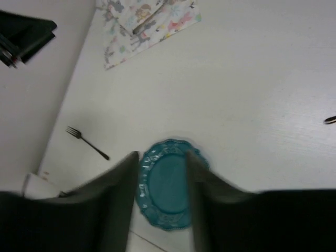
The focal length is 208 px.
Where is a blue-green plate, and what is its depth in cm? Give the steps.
Pixel: (168, 189)
Edges: (154, 226), (182, 139)
Span in the image = √((182 − 154)² + (226 − 139)²) = 91 px
Physical span ≈ 20.6 cm
Distance from the camera = focal length × physical span ÷ span in the image = 208 × 20.6 ÷ 91 = 47.1 cm
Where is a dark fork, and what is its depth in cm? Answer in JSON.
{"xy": [86, 142], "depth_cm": 66.1}
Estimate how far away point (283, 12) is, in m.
0.47
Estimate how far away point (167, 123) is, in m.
0.54
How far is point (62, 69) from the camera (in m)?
0.78
